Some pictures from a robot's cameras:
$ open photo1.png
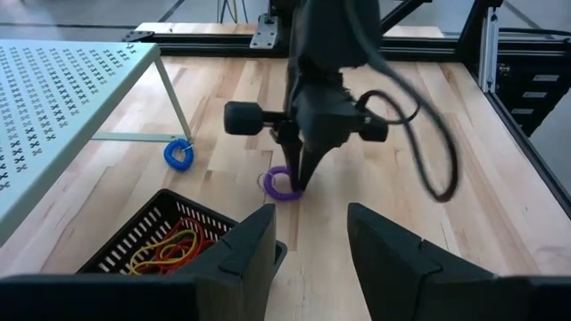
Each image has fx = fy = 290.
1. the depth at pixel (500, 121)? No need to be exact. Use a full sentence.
The camera depth at pixel (500, 121) is 46 cm.
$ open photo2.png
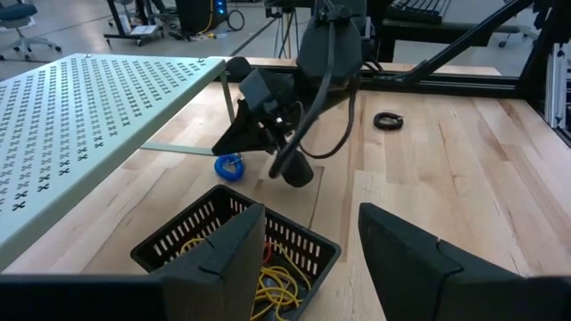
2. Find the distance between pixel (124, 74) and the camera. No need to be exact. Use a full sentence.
Measured from the camera, pixel (124, 74) is 34 cm away.
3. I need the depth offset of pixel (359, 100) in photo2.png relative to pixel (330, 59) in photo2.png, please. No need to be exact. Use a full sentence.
Behind pixel (330, 59) in photo2.png, at a greater camera distance, sits pixel (359, 100) in photo2.png, by 32 cm.
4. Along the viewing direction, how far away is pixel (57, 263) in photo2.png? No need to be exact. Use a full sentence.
Pixel (57, 263) in photo2.png sits 31 cm from the camera.
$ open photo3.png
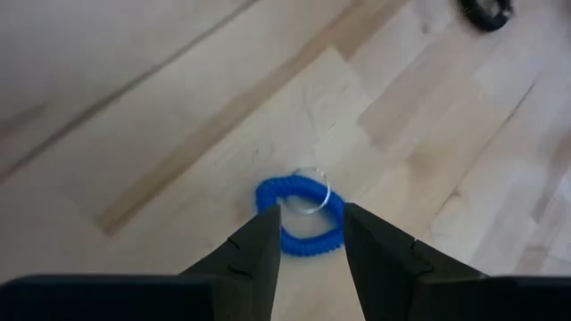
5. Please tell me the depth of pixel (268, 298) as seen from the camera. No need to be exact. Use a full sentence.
Pixel (268, 298) lies at roughly 8 cm from the camera.
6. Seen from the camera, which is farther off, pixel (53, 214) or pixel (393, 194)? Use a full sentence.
When pixel (53, 214) and pixel (393, 194) are compared by camera distance, the farther is pixel (393, 194).
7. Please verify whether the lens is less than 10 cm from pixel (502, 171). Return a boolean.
false
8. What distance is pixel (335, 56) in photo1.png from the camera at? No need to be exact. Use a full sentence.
The distance between the camera and pixel (335, 56) in photo1.png comes out to 23 cm.
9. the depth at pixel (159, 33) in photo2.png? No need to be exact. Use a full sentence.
Judging by eye, pixel (159, 33) in photo2.png is 417 cm from the camera.
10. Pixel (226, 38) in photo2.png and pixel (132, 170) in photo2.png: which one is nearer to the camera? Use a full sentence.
Between pixel (226, 38) in photo2.png and pixel (132, 170) in photo2.png, the one that comes first in depth is pixel (132, 170) in photo2.png.
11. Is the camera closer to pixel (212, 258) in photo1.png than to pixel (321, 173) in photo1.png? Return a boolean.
true
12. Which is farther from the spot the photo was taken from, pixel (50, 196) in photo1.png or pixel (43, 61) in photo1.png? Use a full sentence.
Ranking pixel (50, 196) in photo1.png and pixel (43, 61) in photo1.png by depth, the farther comes out as pixel (50, 196) in photo1.png.
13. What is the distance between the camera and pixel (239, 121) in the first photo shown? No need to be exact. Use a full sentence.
Pixel (239, 121) in the first photo shown appears at a camera distance of 30 cm.
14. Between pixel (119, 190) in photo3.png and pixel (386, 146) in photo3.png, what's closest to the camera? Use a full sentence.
Between pixel (386, 146) in photo3.png and pixel (119, 190) in photo3.png, the nearer to the camera turns out to be pixel (119, 190) in photo3.png.
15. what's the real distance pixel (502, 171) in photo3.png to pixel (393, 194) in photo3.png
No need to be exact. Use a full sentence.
Pixel (502, 171) in photo3.png and pixel (393, 194) in photo3.png sit about 11 cm from each other.
